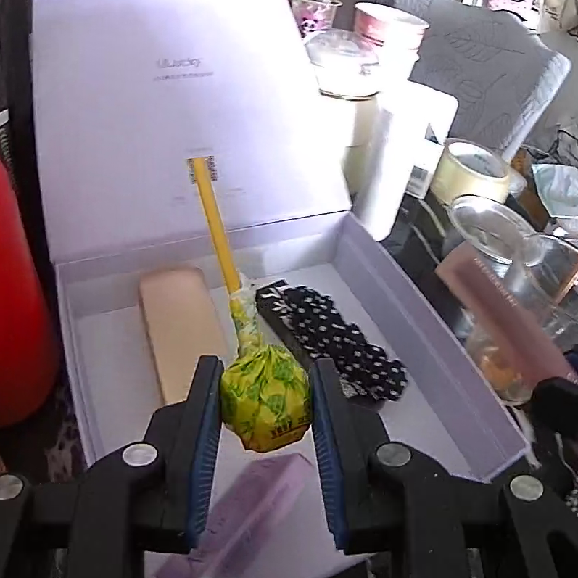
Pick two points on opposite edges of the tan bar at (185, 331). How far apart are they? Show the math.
Actual size ~ 4.6 cm
Endpoints: (148, 340), (221, 323)
Apparent size = sqrt((221 - 148)**2 + (340 - 323)**2) = 75 px
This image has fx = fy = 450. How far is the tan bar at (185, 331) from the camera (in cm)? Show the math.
Distance = focal length * actual size / apparent size = 450 * 4.6 / 75 = 27.6 cm
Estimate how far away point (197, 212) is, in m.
0.298
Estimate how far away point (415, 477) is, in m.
0.070
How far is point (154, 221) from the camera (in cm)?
28.7
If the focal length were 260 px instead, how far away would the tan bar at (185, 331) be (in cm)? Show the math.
Distance = focal length * actual size / apparent size = 260 * 4.6 / 75 = 15.9 cm
